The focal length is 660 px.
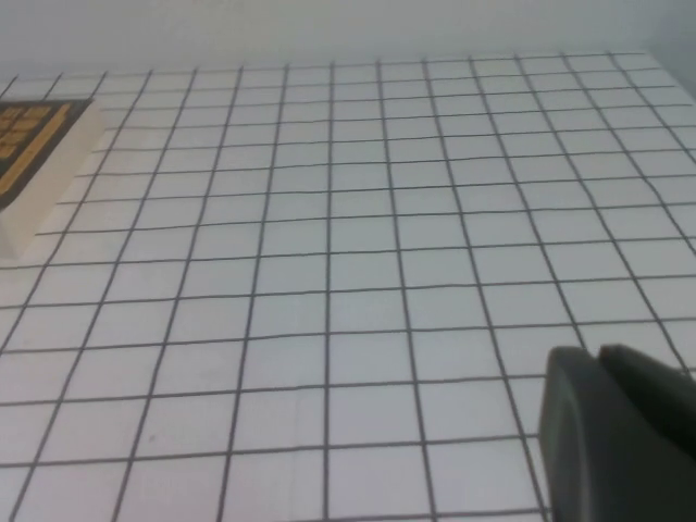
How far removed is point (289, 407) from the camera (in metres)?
0.354

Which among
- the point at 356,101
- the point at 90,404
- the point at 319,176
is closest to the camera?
the point at 90,404

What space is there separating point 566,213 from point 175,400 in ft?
1.000

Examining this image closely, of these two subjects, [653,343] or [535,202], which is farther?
[535,202]

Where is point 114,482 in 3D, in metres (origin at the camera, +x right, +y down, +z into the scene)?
(-0.110, 0.105, 0.324)

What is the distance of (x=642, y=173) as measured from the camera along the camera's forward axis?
52.2cm

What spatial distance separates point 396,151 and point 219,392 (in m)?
0.287

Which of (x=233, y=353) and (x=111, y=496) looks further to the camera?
(x=233, y=353)

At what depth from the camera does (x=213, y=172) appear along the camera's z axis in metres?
0.552

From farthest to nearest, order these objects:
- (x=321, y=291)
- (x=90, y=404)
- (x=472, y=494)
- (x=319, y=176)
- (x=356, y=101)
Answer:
(x=356, y=101), (x=319, y=176), (x=321, y=291), (x=90, y=404), (x=472, y=494)

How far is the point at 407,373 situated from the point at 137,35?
0.521 meters

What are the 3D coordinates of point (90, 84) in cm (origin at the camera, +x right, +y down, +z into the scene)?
(-26.5, -19.7, 70.6)

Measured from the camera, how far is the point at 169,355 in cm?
39.0

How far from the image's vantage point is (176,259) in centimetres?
46.2

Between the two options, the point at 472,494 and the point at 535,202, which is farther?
the point at 535,202

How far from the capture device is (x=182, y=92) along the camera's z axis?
2.224ft

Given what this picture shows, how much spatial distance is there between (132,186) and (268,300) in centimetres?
19.1

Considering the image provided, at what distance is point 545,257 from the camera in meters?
0.444

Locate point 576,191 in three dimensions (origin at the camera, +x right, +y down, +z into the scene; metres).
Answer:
(0.182, -0.059, 0.505)

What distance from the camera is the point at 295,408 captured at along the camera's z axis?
35.3 cm

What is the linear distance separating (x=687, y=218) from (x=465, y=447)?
0.873 feet

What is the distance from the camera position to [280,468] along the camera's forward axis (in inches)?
12.79

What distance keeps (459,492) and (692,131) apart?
0.426 m
